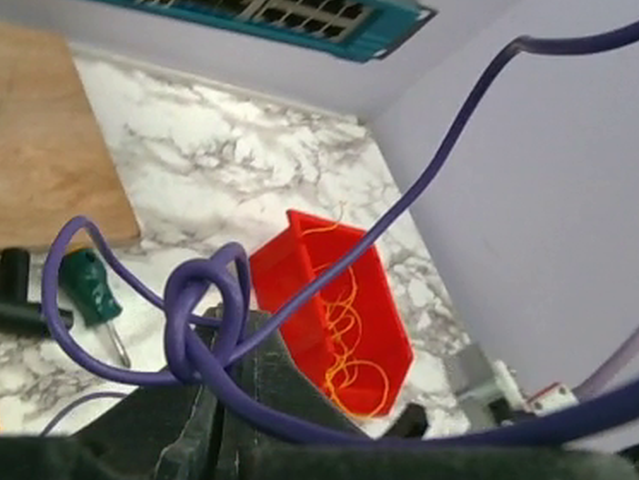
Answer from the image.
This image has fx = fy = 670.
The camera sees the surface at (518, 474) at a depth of 1.3in.
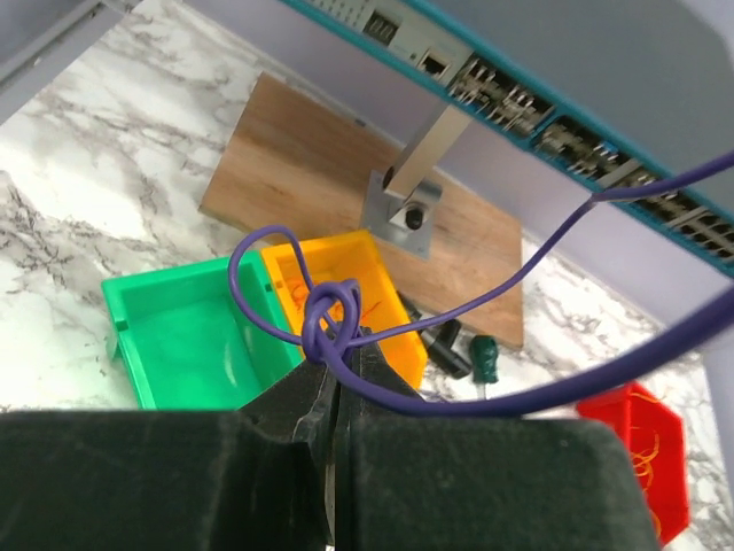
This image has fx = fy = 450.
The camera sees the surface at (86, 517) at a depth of 1.1in.
